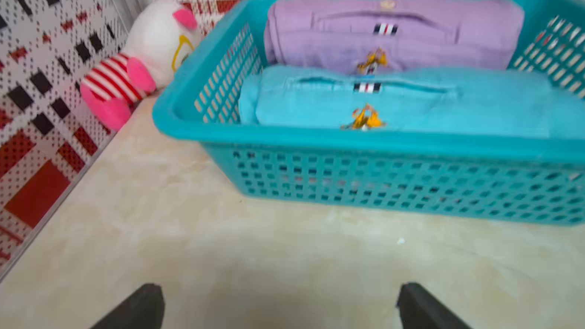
Lining up with the cloth seen at x=396, y=33 — what's the left/right and up/down move for the gripper? Reply in plain English.
Answer: For a straight-on approach to the cloth seen at x=396, y=33, shift the end effector 12.1 centimeters right and 7.8 centimeters up.
The teal-blue garment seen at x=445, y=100 within 8 centimeters of the fingers' ends? (yes/no)
Answer: no
How far is the crate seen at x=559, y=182 from the end of the gripper fingers? Reply in plain English.
Answer: The crate sits 18.9 centimeters from the gripper's fingertips.
How far in front of the end effector tip, along its axis, is the cloth seen at x=396, y=33? Reply in plain English.
Answer: The approach depth from the fingertips to the cloth seen at x=396, y=33 is about 21.7 centimeters.
